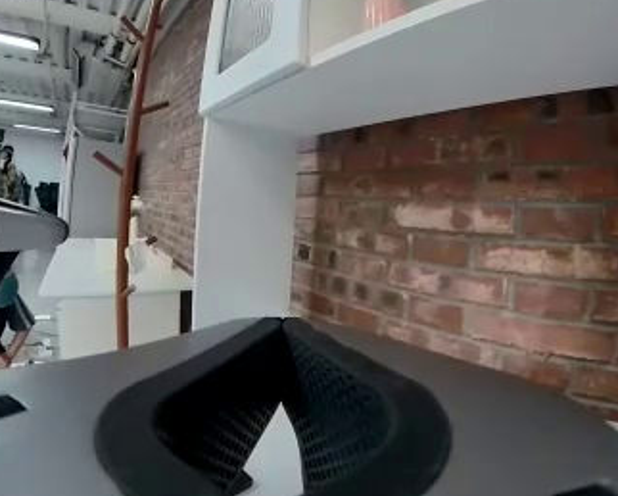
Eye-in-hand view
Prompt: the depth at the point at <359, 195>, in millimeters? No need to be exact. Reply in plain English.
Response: The scene depth at the point at <359, 195> is 633 mm.

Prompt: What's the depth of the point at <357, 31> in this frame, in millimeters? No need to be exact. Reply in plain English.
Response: The point at <357, 31> is at a depth of 310 mm.

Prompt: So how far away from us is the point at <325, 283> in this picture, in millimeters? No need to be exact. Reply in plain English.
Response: From where the picture was taken, the point at <325, 283> is about 728 mm away.

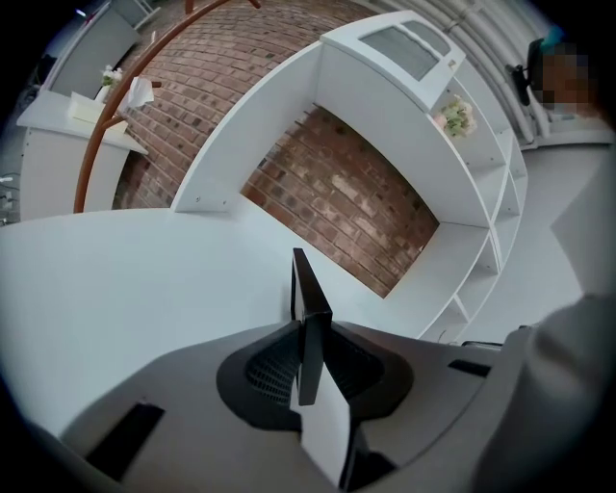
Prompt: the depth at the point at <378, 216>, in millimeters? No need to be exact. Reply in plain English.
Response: The scene depth at the point at <378, 216> is 565 mm.

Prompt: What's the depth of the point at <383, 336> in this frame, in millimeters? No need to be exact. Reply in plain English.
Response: The point at <383, 336> is at a depth of 73 mm.

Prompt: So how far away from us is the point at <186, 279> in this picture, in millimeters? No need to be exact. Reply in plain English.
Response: From where the picture was taken, the point at <186, 279> is about 149 mm away.

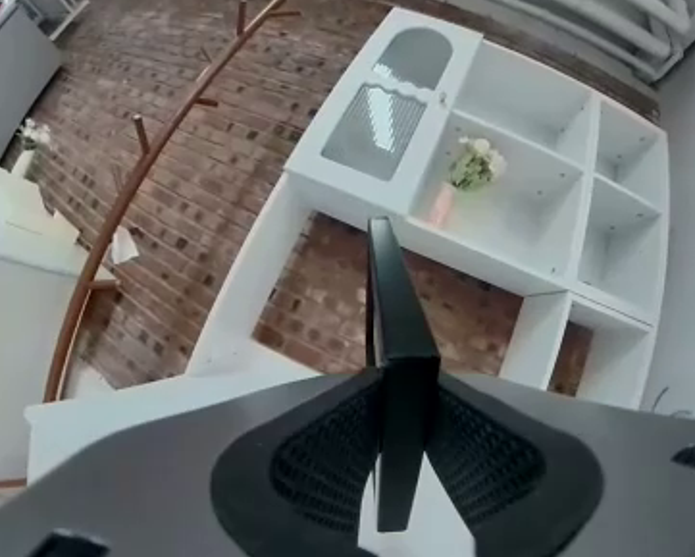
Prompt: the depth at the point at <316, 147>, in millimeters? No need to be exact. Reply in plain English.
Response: The scene depth at the point at <316, 147> is 631 mm.

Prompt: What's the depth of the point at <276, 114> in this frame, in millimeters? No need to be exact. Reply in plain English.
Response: The point at <276, 114> is at a depth of 1023 mm.

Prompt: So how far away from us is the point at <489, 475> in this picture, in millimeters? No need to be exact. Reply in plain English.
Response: From where the picture was taken, the point at <489, 475> is about 71 mm away.

